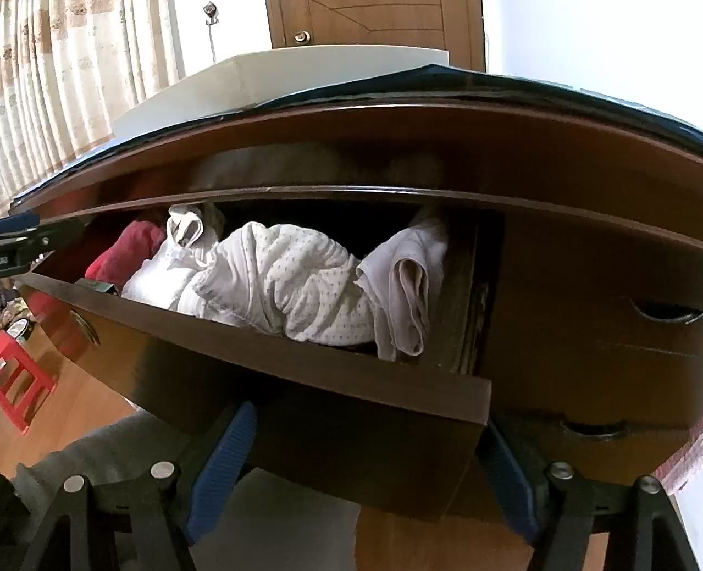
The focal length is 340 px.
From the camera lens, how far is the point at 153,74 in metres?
1.104

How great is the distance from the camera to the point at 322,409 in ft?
0.318

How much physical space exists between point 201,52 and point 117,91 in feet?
1.448

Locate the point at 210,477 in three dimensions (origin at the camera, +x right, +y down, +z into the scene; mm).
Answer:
(-38, 50, 75)

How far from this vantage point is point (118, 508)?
56 mm

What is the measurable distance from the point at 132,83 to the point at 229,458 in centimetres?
173.7

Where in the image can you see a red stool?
(15, 378)

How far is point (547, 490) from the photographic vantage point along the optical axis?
0.062 meters

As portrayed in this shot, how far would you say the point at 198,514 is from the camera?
2.46 inches

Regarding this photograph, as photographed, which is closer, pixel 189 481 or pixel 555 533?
pixel 555 533

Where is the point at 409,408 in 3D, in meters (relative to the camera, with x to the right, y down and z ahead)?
(0.015, 0.032, 0.084)

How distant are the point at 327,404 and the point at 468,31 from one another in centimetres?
161.9

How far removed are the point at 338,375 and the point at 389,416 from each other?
0.019 m

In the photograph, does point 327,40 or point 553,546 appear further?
point 327,40

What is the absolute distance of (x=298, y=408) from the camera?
0.101m

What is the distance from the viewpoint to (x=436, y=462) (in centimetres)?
9.3

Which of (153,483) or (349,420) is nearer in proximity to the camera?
(153,483)

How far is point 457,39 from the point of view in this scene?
1.146 meters
